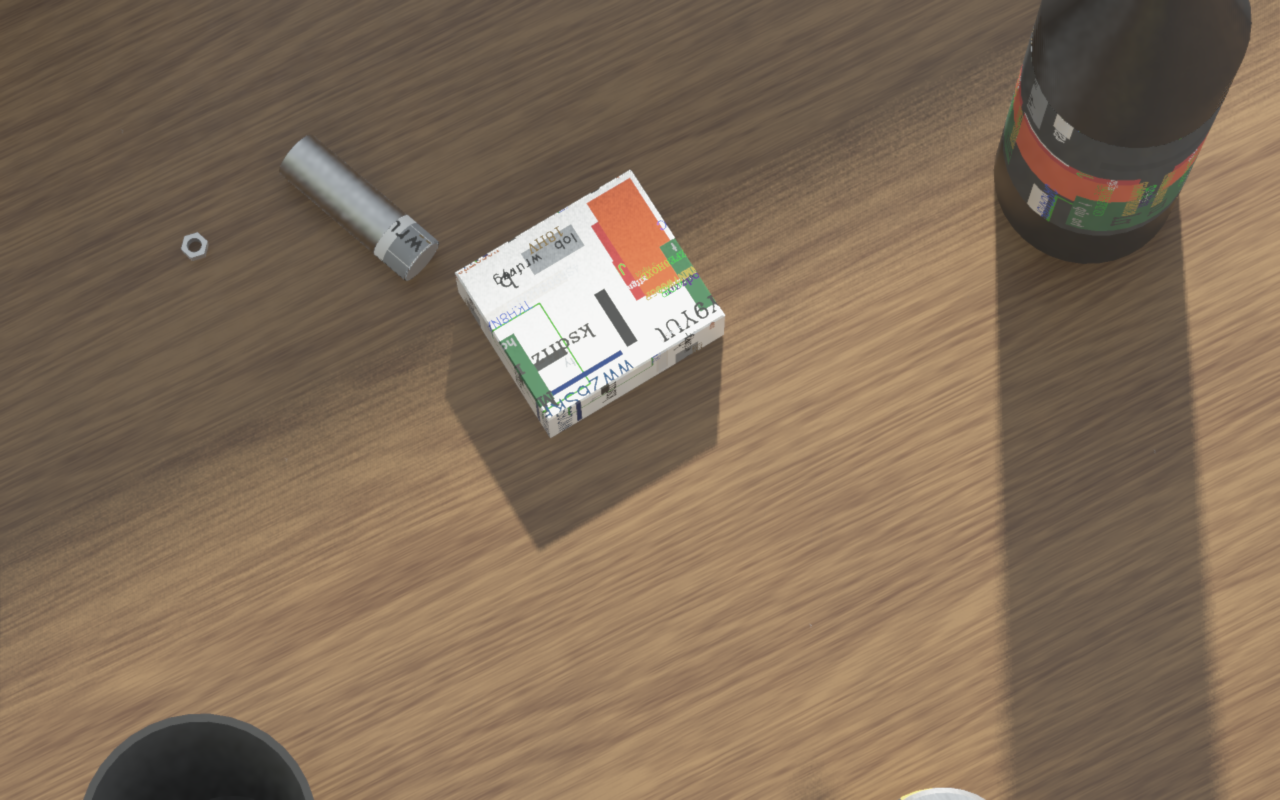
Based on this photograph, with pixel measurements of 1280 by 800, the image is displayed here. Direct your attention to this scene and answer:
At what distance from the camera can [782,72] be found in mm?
1463

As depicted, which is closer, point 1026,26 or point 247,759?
point 247,759

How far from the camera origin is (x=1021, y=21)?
1.469 meters

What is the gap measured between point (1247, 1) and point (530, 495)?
0.354 metres

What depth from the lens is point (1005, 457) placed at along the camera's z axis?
1.422 m

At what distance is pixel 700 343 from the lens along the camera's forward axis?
1.426 m

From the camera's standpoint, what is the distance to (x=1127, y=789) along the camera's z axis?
1.389 m

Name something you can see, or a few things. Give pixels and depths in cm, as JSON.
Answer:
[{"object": "box", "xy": [590, 303], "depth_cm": 140.8}]

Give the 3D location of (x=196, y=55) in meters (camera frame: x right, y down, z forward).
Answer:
(-0.185, -0.144, 1.466)

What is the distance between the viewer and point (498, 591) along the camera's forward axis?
4.625ft

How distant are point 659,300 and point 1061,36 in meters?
0.225

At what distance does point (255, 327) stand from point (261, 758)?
0.204 m

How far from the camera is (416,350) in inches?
56.48

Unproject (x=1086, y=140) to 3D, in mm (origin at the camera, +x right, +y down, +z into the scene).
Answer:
(165, -96, 1303)

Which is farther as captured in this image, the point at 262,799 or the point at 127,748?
the point at 262,799

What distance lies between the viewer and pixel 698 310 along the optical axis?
1.407 metres

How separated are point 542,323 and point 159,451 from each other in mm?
165
